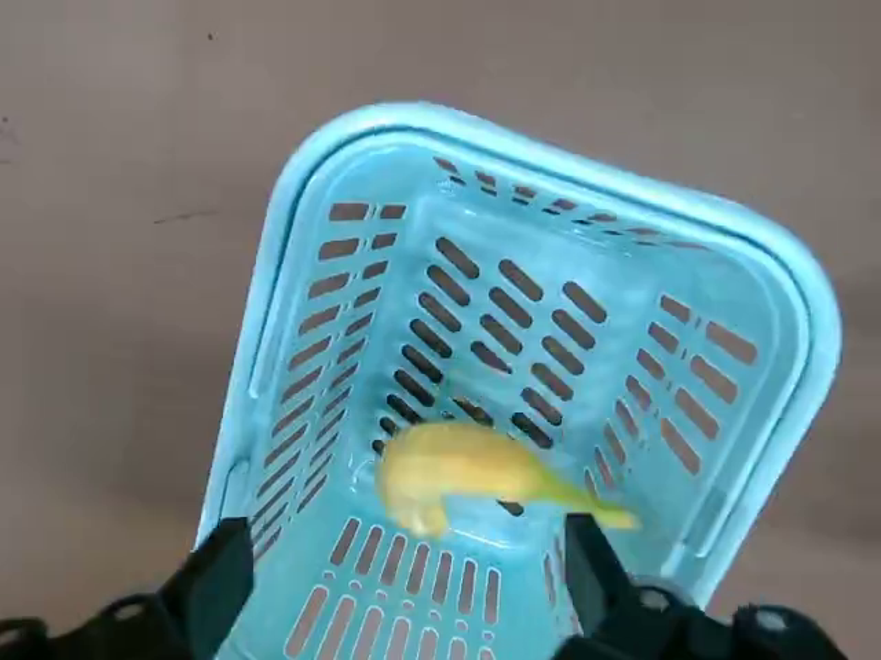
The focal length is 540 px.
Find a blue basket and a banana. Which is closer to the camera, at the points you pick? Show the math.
Blue basket: pixel (344, 151), depth ≈ 18.1 cm
Banana: pixel (475, 468), depth ≈ 28.3 cm
Comparison: 18.1 < 28.3
Closer to the camera: blue basket
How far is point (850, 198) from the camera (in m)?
0.30
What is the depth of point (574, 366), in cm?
33.5
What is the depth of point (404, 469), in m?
0.30
